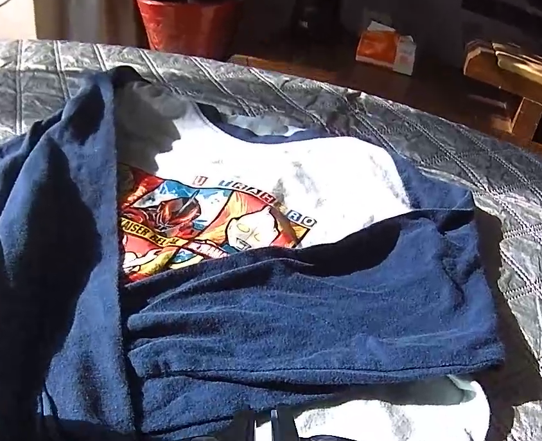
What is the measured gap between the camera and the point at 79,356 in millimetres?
192

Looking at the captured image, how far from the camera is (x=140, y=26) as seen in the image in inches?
45.08

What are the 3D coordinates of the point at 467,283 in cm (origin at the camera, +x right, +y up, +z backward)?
(11.4, -3.4, -26.2)

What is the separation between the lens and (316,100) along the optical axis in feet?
1.495

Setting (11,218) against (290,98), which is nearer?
(11,218)

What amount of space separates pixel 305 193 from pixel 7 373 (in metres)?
0.218

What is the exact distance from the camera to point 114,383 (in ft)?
0.608

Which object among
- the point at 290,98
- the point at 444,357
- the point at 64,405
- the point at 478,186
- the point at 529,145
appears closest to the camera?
the point at 64,405

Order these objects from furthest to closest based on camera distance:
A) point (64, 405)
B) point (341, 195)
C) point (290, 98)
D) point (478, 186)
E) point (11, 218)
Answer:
point (290, 98), point (478, 186), point (341, 195), point (11, 218), point (64, 405)

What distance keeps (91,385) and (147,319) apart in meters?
0.041

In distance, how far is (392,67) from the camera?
997 mm

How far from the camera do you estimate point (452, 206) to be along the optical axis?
32.5cm

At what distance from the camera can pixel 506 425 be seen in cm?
19.9

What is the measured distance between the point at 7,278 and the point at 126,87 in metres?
0.231

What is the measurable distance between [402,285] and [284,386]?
9.4cm

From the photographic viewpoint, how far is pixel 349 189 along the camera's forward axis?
0.330m

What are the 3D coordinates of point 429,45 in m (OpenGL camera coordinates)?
(0.352, 0.408, -1.002)

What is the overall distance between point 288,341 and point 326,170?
160mm

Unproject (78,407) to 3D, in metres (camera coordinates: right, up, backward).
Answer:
(-0.078, -0.073, -0.171)

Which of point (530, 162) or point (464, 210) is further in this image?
point (530, 162)

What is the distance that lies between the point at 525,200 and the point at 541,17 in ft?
2.298

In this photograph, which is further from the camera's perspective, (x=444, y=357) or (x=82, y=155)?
(x=82, y=155)

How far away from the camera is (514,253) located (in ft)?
1.017
